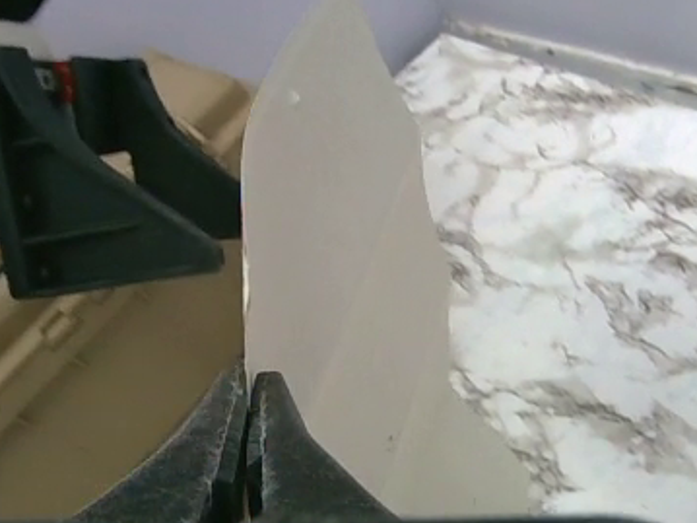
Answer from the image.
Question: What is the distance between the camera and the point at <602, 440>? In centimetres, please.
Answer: 48.8 cm from the camera.

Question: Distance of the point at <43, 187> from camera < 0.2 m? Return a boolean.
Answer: False

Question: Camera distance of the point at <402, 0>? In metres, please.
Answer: 0.920 m, roughly.

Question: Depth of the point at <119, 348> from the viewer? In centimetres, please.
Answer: Depth: 61.9 cm.

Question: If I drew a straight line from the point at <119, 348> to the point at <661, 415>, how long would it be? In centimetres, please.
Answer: It comes to 40.8 cm.

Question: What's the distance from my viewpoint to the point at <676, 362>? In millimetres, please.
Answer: That's 497 mm.

